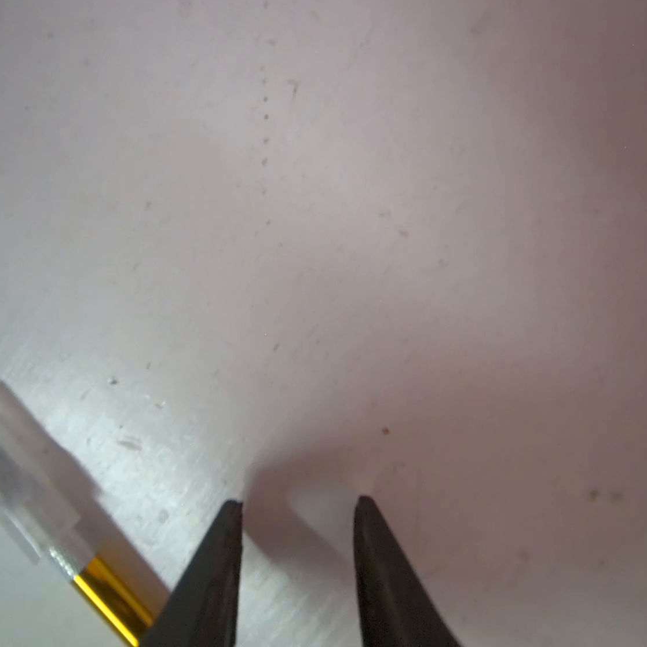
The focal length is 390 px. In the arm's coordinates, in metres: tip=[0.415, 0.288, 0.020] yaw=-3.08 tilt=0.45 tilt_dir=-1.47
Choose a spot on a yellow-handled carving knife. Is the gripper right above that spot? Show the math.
Yellow-handled carving knife: at (114, 592)
Where the gripper would land: (303, 508)
Error right in the image ~ -0.049 m
Error up in the image ~ -0.022 m
Image right, in the arm's axes = (cos(yaw), sin(yaw)) = (cos(-3.08), sin(-3.08)) = (-0.998, -0.062)
Image up, in the arm's axes = (-sin(yaw), cos(yaw)) = (0.062, -0.998)
Move = error right * image right + error up * image up = -0.049 * (-0.998, -0.062) + (-0.022) * (0.062, -0.998) = (0.048, 0.025) m
New position = tip + move = (0.415, 0.288) + (0.048, 0.025) = (0.463, 0.313) m
Length of the move = sqrt(0.048**2 + 0.025**2) = 0.054 m
Lined up (within 0.02 m)? 0.054 >= 0.02, so no
